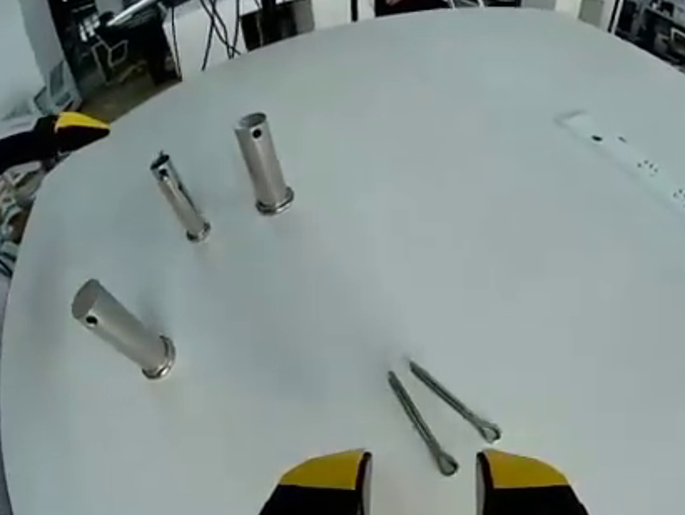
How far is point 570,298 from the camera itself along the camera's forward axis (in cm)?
15.9

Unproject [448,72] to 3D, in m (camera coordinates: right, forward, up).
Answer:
(0.108, 0.346, 0.210)

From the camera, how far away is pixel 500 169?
0.23 m

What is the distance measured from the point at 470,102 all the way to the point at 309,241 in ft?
0.69

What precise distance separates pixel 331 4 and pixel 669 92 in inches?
71.18

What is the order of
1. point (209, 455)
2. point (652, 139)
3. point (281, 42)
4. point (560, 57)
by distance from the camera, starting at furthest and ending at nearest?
point (281, 42), point (560, 57), point (652, 139), point (209, 455)

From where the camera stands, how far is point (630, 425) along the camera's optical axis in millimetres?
111

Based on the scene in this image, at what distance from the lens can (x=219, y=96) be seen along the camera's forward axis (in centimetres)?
39.0

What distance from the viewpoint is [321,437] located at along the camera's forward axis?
0.456 ft

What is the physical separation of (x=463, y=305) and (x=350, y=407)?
0.245ft

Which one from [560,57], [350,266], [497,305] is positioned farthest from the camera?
[560,57]

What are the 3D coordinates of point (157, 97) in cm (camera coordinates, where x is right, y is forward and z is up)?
(-29.4, 45.6, 25.0)

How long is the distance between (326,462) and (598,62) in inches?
24.49

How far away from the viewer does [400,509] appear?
114 mm

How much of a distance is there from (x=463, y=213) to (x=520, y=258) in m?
0.05

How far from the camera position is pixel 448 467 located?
0.12 meters

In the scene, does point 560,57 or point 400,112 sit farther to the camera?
point 560,57

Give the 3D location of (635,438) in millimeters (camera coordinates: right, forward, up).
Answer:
(134, 106, -82)

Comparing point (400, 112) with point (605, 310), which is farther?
point (400, 112)

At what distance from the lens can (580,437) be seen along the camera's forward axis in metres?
0.12

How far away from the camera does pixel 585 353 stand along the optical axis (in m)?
0.14

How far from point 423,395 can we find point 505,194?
0.468 ft

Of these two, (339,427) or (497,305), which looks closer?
(339,427)
